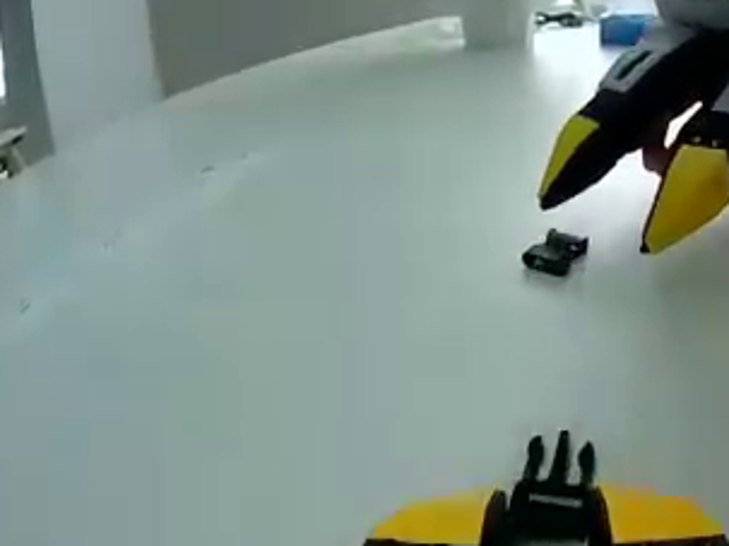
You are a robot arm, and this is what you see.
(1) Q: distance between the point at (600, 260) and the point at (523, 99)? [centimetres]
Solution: 32.2
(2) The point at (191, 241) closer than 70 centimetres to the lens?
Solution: yes
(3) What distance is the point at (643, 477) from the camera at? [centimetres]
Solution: 12.0
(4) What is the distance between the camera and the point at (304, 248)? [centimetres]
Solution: 27.7
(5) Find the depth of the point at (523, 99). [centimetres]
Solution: 48.1
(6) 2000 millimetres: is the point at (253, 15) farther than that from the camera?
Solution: yes
